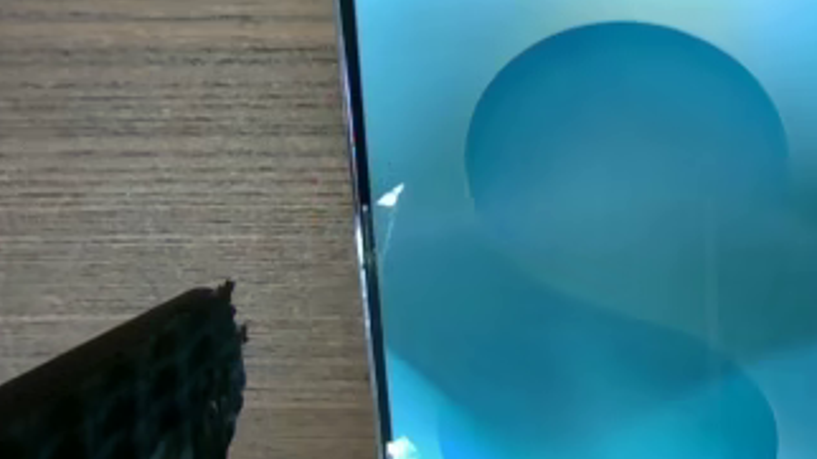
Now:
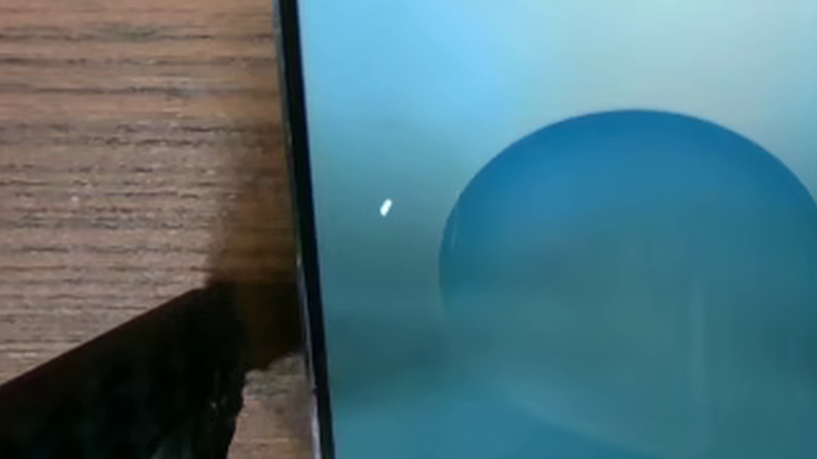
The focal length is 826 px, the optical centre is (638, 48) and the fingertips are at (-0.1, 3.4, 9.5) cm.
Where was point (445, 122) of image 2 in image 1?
[467, 34]
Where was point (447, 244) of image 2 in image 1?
[472, 141]
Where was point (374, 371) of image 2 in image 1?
[411, 255]
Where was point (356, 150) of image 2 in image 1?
[397, 61]
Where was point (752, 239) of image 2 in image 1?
[719, 131]
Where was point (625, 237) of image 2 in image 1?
[615, 130]
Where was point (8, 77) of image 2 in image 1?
[112, 8]
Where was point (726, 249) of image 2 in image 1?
[698, 140]
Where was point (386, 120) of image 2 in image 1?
[421, 33]
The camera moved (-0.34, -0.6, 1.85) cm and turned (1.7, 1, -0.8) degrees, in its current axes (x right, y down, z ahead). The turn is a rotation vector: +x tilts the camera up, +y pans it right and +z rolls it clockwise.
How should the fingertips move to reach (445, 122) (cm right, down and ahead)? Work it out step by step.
Match in image 1: (467, 34)
Lens distortion: small
With the camera's turn undone = (467, 34) rotated by (-1.7, -1, 0.8) degrees = (452, 56)
Shift in y = 56 − 122 = -66 px
Pixels from centre = 56 − 48 = 8 px
Depth = (focal length × move down − pixels from centre × move ahead) ÷ shift = (826 × (-0.6) − 8 × 1.85) ÷ (-66) = (-495.6 − 14.8) ÷ (-66) = -510.4 ÷ (-66) = 7.7 cm
Right of the camera = (x − centre x) × depth ÷ focal length = (445 − 638) × 7.7 ÷ 826 = -1.8 cm
Down from the camera = (y − centre y) × depth ÷ focal length = (122 − 48) × 7.7 ÷ 826 = 0.7 cm
From the fingertips = (right, down, depth) − fingertips = (-1.8, 0.7, 7.7) − (-0.1, 3.4, 9.5) = (-1.7, -2.7, -1.8) cm
Would the fingertips close on that exact spot? no
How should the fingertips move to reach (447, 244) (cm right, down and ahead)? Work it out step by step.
Match in image 1: (472, 141)
Lens distortion: small
With the camera's turn undone = (472, 141) rotated by (-1.7, -1, 0.8) degrees = (455, 164)
Shift in y = 164 − 244 = -80 px
Pixels from centre = 164 − 48 = 116 px
Depth = (focal length × move down − pixels from centre × move ahead) ÷ shift = (826 × (-0.6) − 116 × 1.85) ÷ (-80) = (-495.6 − 214.6) ÷ (-80) = -710.2 ÷ (-80) = 8.9 cm
Right of the camera = (x − centre x) × depth ÷ focal length = (447 − 638) × 8.9 ÷ 826 = -2.1 cm
Down from the camera = (y − centre y) × depth ÷ focal length = (244 − 48) × 8.9 ÷ 826 = 2.1 cm
From the fingertips = (right, down, depth) − fingertips = (-2.1, 2.1, 8.9) − (-0.1, 3.4, 9.5) = (-2.0, -1.3, -0.6) cm
Would the fingertips close on that exact spot? maybe
